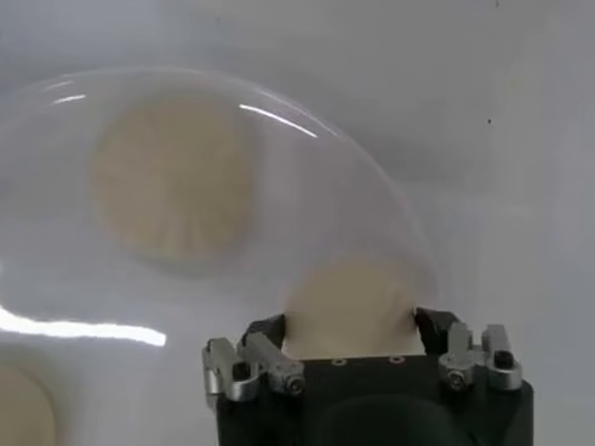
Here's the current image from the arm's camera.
From where this photo was taken, how far away is the spot at pixel [247, 139]?
1: 491mm
2: 1023mm
3: 236mm
3: 236mm

Distance from camera to the spot at pixel [280, 72]: does it exceed 600mm?
1: No
2: Yes
1: No

Is the spot at pixel [230, 83] less than 300mm away from where the picture was taken?
1: Yes
2: No
1: Yes

